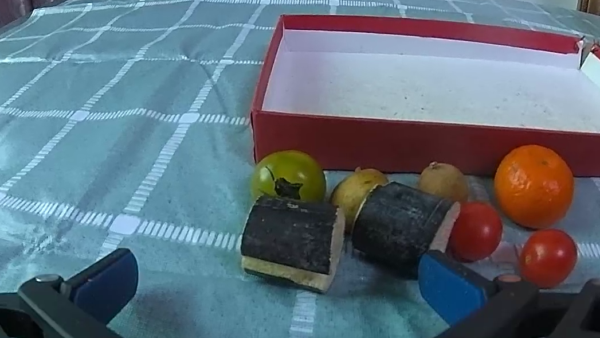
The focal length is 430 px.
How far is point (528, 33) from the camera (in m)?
0.345
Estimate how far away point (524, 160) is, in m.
0.182
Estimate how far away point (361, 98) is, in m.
0.292
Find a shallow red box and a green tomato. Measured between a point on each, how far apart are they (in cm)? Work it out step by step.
Shallow red box: pixel (388, 94), depth: about 29.8 cm
Green tomato: pixel (289, 175), depth: about 18.1 cm
Offset across the image: about 8.8 cm
Depth offset = 29.8 - 18.1 = 11.7 cm
Distance = sqrt(offset across the image^2 + depth offset^2) = sqrt(8.8^2 + 11.7^2) = 14.6 cm
